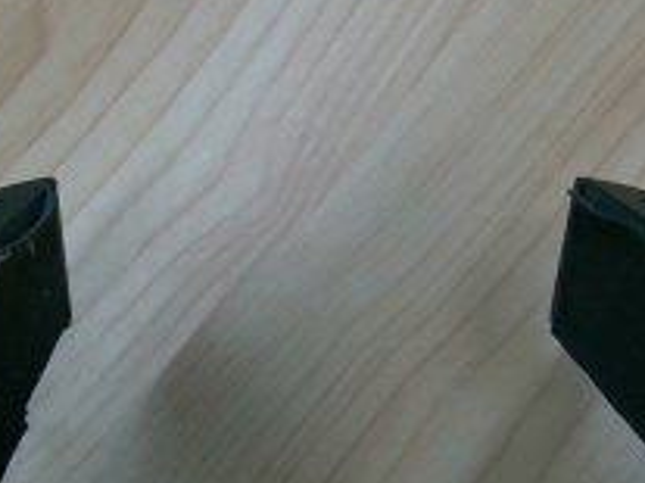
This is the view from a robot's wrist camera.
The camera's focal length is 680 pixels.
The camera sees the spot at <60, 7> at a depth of 15 cm.
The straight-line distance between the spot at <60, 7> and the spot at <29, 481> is 10 cm.
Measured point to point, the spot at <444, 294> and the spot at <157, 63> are 8 cm apart.
